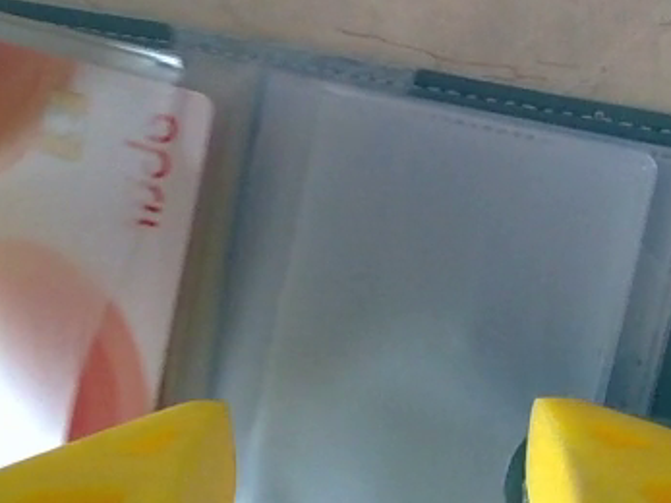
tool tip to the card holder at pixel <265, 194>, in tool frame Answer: The fingertips will meet the card holder at pixel <265, 194> after a gripper-frame move of 1.9 cm left, 0.7 cm up and 4.8 cm forward.
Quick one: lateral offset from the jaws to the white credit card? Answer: Taken left-right from the claw, the white credit card is located 5.7 cm left.
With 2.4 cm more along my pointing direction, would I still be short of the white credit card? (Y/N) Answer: Y.
